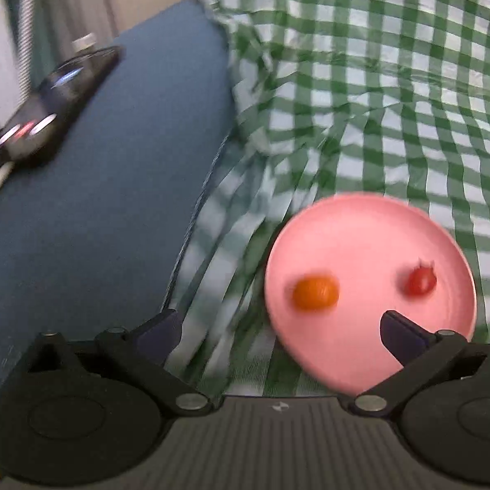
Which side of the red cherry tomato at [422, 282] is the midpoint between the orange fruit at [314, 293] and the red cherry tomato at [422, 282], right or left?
Left.
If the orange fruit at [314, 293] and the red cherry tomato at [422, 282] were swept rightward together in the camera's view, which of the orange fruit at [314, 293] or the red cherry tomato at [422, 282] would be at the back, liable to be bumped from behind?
The orange fruit.
